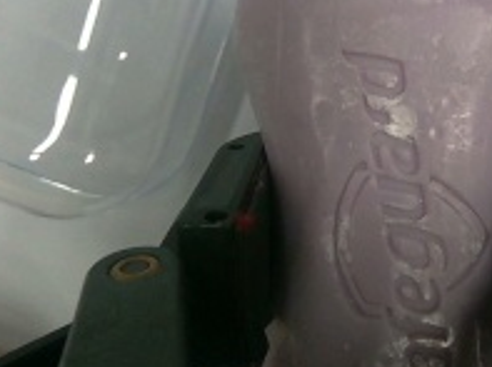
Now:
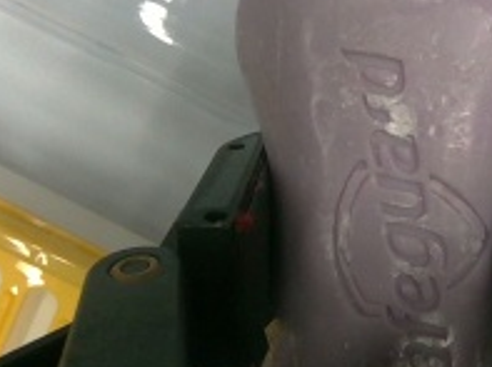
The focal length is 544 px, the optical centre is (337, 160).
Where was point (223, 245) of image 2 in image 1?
on the gripper
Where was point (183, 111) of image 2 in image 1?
[9, 191]
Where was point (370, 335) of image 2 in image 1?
moved
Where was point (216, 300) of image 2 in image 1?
on the gripper
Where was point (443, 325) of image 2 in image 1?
moved
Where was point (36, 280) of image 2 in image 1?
out of view
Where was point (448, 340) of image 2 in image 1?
moved
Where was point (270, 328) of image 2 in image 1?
on the gripper
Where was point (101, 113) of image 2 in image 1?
out of view
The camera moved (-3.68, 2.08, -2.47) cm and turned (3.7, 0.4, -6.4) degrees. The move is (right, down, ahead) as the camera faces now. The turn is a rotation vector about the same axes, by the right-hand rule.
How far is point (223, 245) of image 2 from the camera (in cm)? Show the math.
Match in image 1: it moves with the camera, so can't triangulate
Depth: about 7.1 cm
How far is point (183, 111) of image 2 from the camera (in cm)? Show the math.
Match in image 1: (9, 191)
Lens distortion: small
With the camera's turn undone = (9, 191) rotated by (-3.7, -0.4, 6.4) degrees = (-1, 189)
Shift in x = -1 - 183 = -184 px
Pixels from centre = -1 - 337 = -338 px
Depth = (focal length * move right - pixels from centre * move ahead) / shift = (544 * (-3.68) - (-338) * (-2.47)) / (-184) = (-2001.92 - 834.86) / (-184) = -2836.78 / (-184) = 15.4 cm
